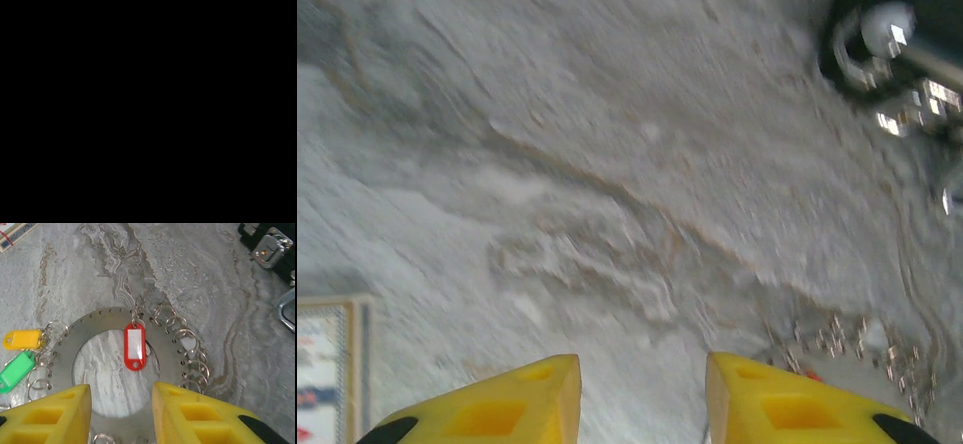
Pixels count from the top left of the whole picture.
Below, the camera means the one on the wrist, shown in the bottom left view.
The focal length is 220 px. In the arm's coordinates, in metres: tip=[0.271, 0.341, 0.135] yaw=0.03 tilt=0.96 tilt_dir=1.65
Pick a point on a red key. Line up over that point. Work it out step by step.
Red key: at (135, 346)
Spot straight below the gripper: (131, 413)
Offset right in the image ≈ 0.007 m
Offset up in the image ≈ 0.061 m
Image right, in the arm's axes = (cos(yaw), sin(yaw)) = (cos(0.03), sin(0.03)) = (1.000, 0.030)
Image up, in the arm's axes = (-sin(yaw), cos(yaw)) = (-0.030, 1.000)
Move = offset right · image right + offset up · image up = 0.007 · (1.000, 0.030) + 0.061 · (-0.030, 1.000) = (0.005, 0.061) m
New position = tip + move = (0.271, 0.341) + (0.005, 0.061) = (0.276, 0.402) m
Distance to move = √(0.005² + 0.061²) = 0.061 m
Lined up to begin with (within 0.02 m)? 0.061 ≥ 0.02, so no
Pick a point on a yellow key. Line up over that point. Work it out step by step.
Yellow key: at (23, 340)
Spot straight below the gripper: (131, 413)
Offset right in the image ≈ -0.112 m
Offset up in the image ≈ 0.073 m
Image right, in the arm's axes = (cos(yaw), sin(yaw)) = (cos(0.03), sin(0.03)) = (1.000, 0.030)
Image up, in the arm's axes = (-sin(yaw), cos(yaw)) = (-0.030, 1.000)
Move = offset right · image right + offset up · image up = -0.112 · (1.000, 0.030) + 0.073 · (-0.030, 1.000) = (-0.114, 0.070) m
New position = tip + move = (0.271, 0.341) + (-0.114, 0.070) = (0.157, 0.411) m
Distance to move = √((-0.114)² + 0.070²) = 0.134 m
Lined up to begin with (within 0.02 m)? 0.134 ≥ 0.02, so no
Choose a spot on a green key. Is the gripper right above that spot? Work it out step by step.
Green key: at (15, 379)
Spot straight below the gripper: (131, 413)
Offset right in the image ≈ -0.114 m
Offset up in the image ≈ 0.033 m
Image right, in the arm's axes = (cos(yaw), sin(yaw)) = (cos(0.03), sin(0.03)) = (1.000, 0.030)
Image up, in the arm's axes = (-sin(yaw), cos(yaw)) = (-0.030, 1.000)
Move = offset right · image right + offset up · image up = -0.114 · (1.000, 0.030) + 0.033 · (-0.030, 1.000) = (-0.115, 0.030) m
New position = tip + move = (0.271, 0.341) + (-0.115, 0.030) = (0.156, 0.371) m
Distance to move = √((-0.115)² + 0.030²) = 0.119 m
Lined up (within 0.02 m)? 0.119 ≥ 0.02, so no
